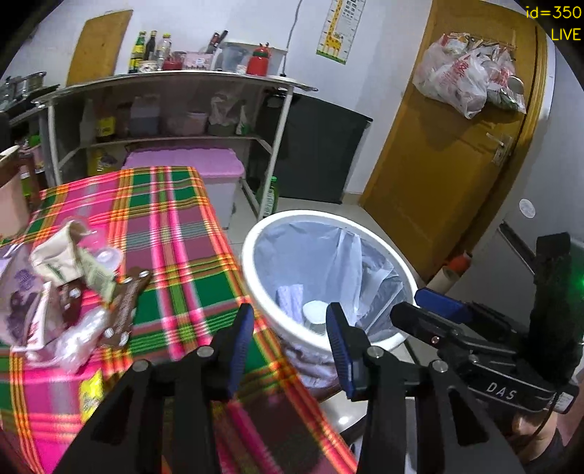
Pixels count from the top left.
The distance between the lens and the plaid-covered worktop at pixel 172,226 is 26.4 centimeters.
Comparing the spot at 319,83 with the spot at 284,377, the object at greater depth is the spot at 319,83.
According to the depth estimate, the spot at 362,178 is 154.5 centimeters from the camera.
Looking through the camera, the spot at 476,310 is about 13.9 centimeters away.
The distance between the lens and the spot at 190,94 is 90.1 centimeters.
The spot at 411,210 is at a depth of 123.8 centimeters.
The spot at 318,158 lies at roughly 131.7 centimeters from the camera.
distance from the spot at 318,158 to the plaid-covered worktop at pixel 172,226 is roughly 123.3 centimeters
